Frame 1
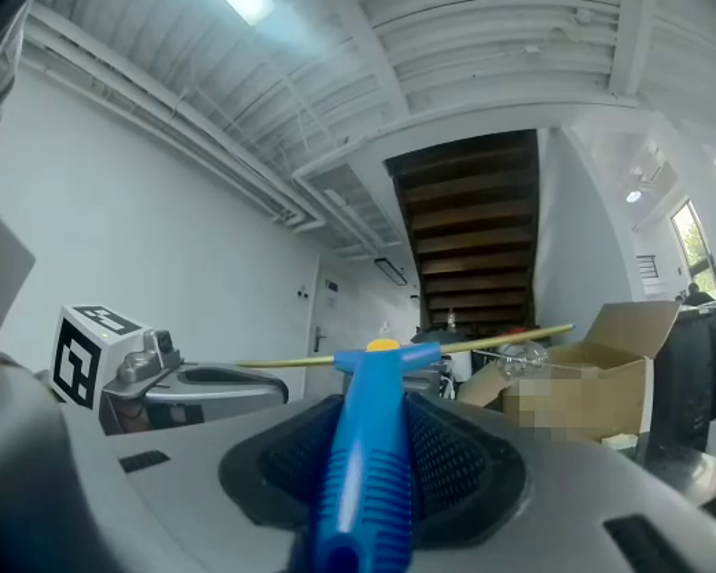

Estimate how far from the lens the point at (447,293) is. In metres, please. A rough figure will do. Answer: 2.5m.
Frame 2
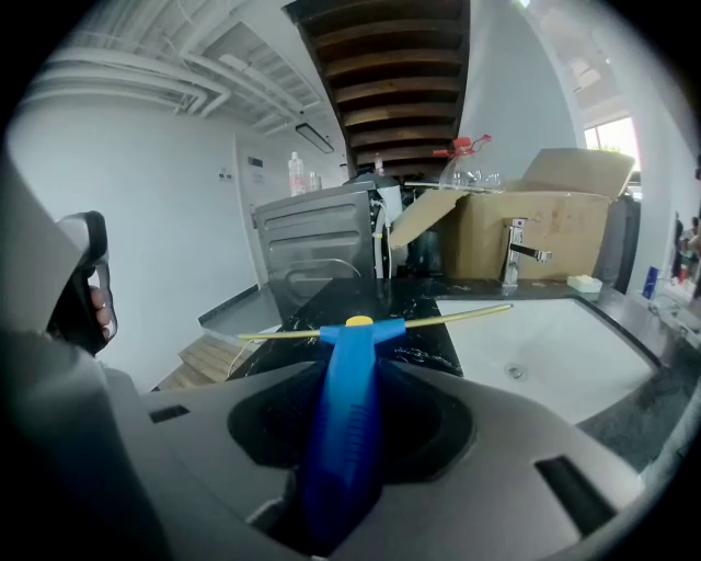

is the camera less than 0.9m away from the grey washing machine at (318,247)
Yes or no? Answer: Yes.
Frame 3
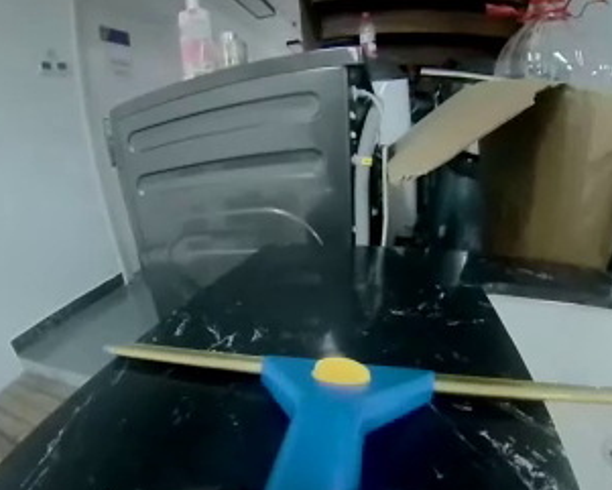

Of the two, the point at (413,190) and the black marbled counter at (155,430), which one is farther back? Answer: The point at (413,190).
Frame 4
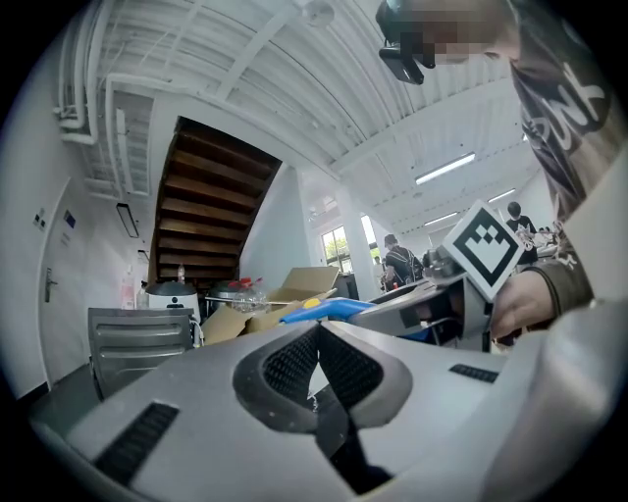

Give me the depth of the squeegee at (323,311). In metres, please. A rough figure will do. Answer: 0.2m.
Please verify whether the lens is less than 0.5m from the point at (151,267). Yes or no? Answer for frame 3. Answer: No.
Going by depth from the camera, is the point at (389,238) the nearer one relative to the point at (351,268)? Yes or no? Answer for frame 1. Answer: Yes.
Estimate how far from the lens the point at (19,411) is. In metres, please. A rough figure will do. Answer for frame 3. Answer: 0.9m.
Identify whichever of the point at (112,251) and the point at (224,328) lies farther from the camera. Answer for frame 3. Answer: The point at (112,251).
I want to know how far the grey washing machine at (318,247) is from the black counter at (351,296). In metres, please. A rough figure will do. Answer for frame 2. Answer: 0.3m.
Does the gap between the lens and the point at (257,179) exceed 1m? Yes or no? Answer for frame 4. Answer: Yes.
